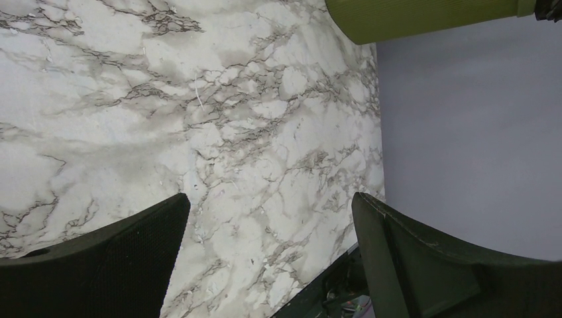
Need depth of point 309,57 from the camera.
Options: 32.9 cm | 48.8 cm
48.8 cm
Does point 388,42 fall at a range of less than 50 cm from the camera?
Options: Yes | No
No
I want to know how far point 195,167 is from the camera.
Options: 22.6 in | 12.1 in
12.1 in
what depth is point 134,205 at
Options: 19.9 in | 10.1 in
10.1 in
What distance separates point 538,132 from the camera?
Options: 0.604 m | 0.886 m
0.604 m
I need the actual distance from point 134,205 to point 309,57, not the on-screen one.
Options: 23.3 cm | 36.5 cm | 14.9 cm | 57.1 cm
36.5 cm
